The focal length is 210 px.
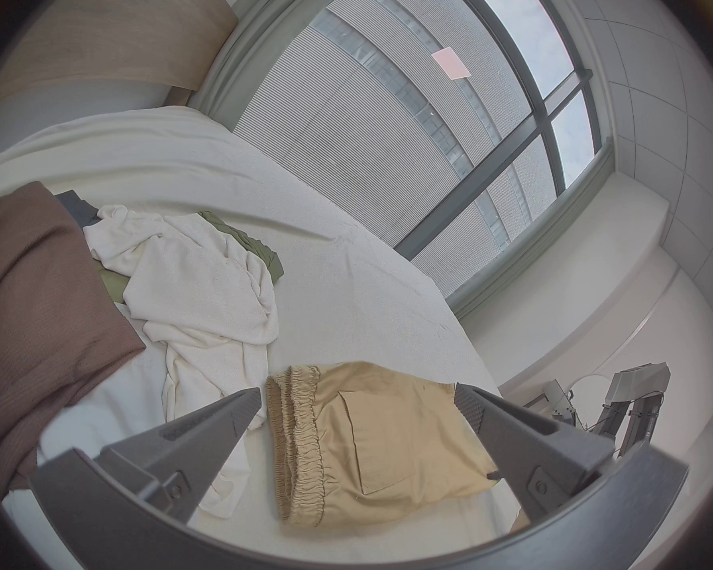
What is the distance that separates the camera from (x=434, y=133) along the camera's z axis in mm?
1064

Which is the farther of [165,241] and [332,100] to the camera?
[332,100]

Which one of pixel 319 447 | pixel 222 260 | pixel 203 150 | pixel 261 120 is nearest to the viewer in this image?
pixel 319 447

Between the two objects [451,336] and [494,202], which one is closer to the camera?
[451,336]

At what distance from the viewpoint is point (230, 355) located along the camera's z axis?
0.557 feet

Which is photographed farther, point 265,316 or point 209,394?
point 265,316

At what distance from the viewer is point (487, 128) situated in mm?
1069

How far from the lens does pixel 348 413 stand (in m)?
0.218

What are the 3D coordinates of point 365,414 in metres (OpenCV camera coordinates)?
(0.012, 0.165, 0.235)

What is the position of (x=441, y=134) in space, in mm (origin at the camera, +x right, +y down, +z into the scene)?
(539, -949, 1076)

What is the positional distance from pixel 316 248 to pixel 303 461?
46.8 centimetres

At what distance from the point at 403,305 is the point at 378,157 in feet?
3.039

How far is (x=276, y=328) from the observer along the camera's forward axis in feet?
0.846

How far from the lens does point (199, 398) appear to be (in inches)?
4.91

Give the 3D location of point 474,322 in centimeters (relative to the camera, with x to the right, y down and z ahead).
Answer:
(120.1, 38.1, 190.7)

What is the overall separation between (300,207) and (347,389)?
0.574 meters

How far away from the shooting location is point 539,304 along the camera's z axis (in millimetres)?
1528

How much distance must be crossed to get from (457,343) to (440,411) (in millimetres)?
629

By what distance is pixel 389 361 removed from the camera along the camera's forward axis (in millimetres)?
415

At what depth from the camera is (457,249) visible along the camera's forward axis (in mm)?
1557

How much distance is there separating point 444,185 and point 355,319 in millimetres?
1325

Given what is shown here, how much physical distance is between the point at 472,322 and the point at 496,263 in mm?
662

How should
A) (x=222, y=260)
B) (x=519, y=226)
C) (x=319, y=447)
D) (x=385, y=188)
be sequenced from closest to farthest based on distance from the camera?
(x=319, y=447) → (x=222, y=260) → (x=385, y=188) → (x=519, y=226)
